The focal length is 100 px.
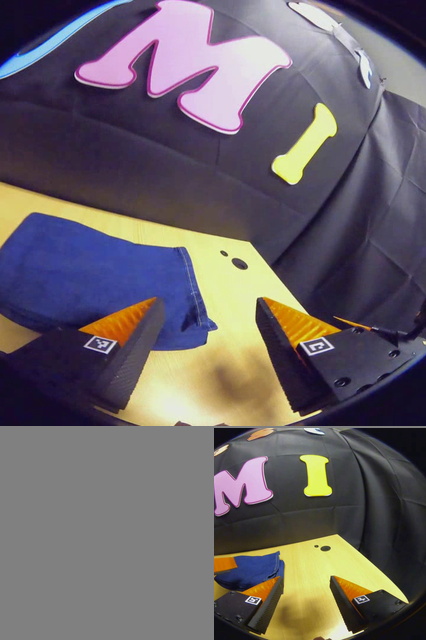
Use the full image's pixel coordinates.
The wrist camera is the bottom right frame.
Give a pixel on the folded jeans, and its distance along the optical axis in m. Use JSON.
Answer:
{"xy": [252, 570], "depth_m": 0.308}

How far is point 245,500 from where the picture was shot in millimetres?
326

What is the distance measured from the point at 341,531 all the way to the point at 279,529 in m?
0.41

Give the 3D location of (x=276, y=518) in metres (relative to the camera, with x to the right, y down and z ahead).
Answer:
(-0.221, -0.094, 0.446)

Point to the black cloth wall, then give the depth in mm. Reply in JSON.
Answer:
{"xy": [379, 516], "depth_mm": 539}

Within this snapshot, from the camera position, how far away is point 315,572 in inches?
13.60

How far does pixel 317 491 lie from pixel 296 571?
0.45 meters

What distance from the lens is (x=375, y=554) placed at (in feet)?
2.01

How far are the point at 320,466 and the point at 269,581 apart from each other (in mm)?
570

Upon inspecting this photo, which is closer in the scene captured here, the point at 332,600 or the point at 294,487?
the point at 332,600

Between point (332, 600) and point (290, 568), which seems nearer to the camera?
point (332, 600)

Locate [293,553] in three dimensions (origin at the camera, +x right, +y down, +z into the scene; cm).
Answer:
(-13.6, 12.0, 47.3)

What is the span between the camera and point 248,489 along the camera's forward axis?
306 millimetres

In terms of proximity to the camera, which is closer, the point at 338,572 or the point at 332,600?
the point at 332,600

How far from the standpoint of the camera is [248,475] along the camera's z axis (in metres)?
0.27

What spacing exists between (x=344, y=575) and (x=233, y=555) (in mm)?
704

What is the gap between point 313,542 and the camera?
57.0cm

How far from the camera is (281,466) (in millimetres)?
315

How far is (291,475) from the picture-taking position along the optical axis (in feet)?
1.18
